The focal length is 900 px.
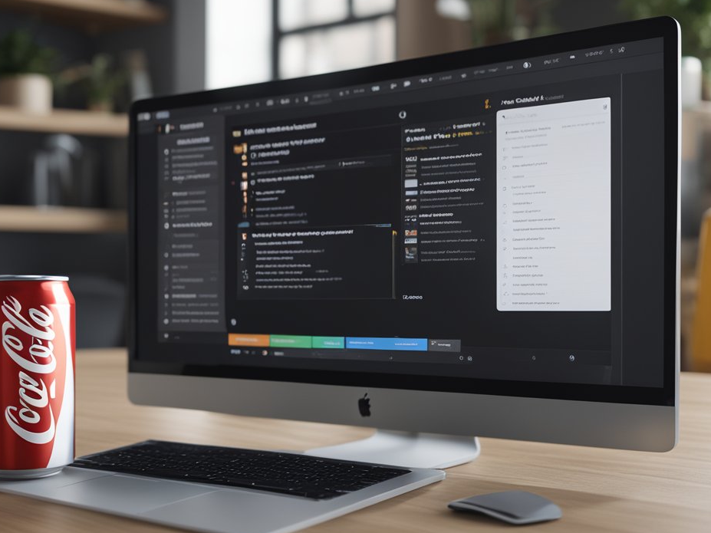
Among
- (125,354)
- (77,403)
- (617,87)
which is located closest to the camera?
(617,87)

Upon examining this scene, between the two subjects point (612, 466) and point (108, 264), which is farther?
point (108, 264)

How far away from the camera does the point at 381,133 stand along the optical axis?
3.05 ft

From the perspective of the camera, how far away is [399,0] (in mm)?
4077

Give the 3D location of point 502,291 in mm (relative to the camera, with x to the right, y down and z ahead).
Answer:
(138, 23, 844)

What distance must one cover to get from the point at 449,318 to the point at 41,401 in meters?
0.38

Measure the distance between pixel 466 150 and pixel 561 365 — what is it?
0.73 feet

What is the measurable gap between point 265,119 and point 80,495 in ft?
1.53

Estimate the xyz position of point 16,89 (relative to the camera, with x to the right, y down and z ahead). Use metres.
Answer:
(-1.42, -0.74, 3.73)

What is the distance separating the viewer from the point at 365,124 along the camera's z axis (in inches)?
37.1

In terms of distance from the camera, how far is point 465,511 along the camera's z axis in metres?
0.69

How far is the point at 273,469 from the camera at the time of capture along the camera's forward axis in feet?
2.62

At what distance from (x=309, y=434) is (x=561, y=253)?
433mm

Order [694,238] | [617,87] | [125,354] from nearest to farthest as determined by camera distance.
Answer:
[617,87]
[125,354]
[694,238]

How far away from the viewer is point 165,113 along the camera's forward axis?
1.09 m

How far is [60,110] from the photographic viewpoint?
4.12 meters

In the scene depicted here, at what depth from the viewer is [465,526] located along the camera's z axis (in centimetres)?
66

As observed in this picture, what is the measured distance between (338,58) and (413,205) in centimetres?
349

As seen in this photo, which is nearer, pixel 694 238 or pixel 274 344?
pixel 274 344

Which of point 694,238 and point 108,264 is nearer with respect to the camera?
point 694,238

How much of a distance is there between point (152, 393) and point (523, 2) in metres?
3.64

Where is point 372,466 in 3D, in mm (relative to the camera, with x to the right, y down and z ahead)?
(15, 180, 802)

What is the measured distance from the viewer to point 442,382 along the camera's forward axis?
87cm
